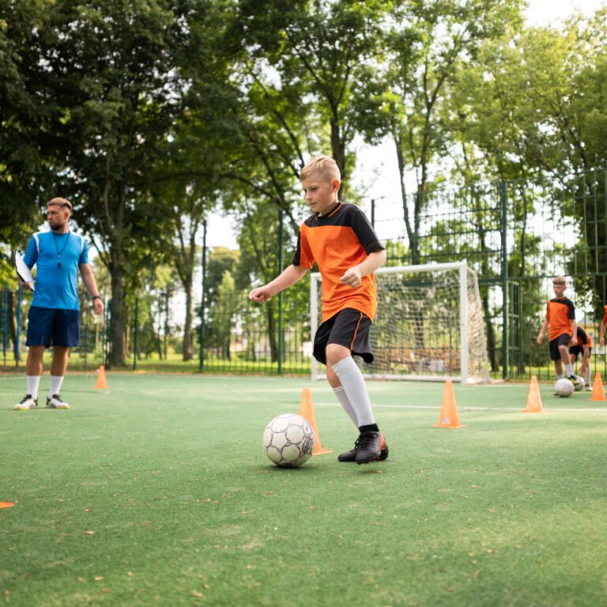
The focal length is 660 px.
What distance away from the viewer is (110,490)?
321 centimetres

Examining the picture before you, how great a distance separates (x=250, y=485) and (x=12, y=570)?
145 centimetres

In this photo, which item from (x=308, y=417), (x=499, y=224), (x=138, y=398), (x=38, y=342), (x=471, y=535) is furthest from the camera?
(x=499, y=224)

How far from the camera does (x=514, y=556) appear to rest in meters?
2.10

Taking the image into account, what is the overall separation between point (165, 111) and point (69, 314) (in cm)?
1636

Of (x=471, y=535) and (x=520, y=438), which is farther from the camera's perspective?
(x=520, y=438)

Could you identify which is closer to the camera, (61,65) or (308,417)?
(308,417)

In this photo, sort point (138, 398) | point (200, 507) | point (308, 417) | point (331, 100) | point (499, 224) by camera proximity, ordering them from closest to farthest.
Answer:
point (200, 507)
point (308, 417)
point (138, 398)
point (499, 224)
point (331, 100)

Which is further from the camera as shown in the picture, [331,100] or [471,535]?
[331,100]

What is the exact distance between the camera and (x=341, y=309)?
4059 mm

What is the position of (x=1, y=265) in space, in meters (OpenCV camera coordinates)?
(-9.92, -1.23, 21.67)

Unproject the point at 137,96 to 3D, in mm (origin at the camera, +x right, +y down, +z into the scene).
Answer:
(-5333, -6682, 21281)

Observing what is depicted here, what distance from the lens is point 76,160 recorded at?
2059 centimetres

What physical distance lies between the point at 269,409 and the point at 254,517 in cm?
528

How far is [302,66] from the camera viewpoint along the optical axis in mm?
21672

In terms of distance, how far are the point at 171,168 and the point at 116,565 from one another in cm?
2218

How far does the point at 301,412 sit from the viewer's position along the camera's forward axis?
4.71 meters

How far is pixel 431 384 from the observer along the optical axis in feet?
48.1

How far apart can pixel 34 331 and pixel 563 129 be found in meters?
20.7

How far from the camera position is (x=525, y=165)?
944 inches

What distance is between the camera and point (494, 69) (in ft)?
78.9

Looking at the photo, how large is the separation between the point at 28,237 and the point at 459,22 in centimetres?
1621

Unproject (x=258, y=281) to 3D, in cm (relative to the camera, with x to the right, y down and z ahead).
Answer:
(-282, -137, 4172)
